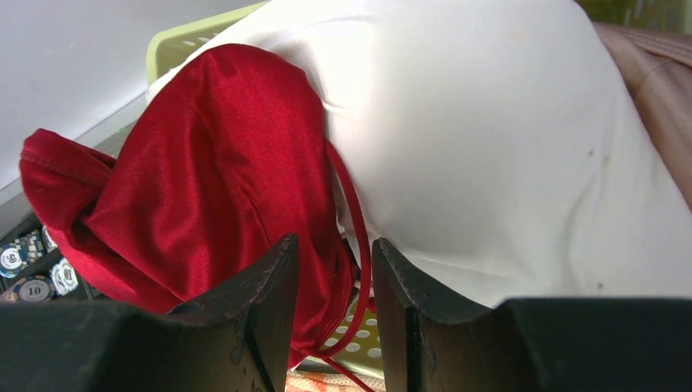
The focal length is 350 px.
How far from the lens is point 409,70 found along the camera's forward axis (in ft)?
0.405

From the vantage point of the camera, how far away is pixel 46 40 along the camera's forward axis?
262 mm

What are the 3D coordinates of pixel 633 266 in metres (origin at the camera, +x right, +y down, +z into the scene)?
(0.086, 0.020, 0.103)

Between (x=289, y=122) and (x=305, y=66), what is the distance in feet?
0.078

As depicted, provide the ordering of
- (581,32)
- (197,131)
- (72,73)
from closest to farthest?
(581,32)
(197,131)
(72,73)

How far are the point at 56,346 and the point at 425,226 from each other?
115mm

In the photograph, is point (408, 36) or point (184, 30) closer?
point (408, 36)

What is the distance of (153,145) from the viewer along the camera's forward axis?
157 mm

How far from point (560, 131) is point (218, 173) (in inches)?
5.41

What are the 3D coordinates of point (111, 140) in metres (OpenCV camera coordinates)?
(-0.269, -0.070, 0.409)

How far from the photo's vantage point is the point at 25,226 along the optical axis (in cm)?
41.6

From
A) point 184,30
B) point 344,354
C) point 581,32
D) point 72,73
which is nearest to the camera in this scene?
point 581,32

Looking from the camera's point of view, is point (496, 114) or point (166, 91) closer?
point (496, 114)

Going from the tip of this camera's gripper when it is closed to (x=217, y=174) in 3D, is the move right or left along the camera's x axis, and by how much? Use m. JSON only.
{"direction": "left", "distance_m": 0.055}

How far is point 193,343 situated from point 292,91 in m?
0.112

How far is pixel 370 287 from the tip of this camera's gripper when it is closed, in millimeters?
24

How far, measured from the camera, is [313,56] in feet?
0.462

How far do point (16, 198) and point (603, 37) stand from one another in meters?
0.718

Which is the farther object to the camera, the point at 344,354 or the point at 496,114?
the point at 344,354

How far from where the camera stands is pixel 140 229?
154 mm

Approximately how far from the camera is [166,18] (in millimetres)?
278

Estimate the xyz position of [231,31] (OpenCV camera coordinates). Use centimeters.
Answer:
(-5.8, -8.9, 18.6)

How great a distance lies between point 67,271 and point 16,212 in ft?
0.755

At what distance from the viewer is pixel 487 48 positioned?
113 millimetres

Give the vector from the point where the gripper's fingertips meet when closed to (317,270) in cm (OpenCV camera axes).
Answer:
(-0.8, 1.2, 0.2)

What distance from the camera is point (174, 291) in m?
0.165

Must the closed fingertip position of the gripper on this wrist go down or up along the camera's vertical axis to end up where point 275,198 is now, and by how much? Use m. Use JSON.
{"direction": "up", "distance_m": 0.019}
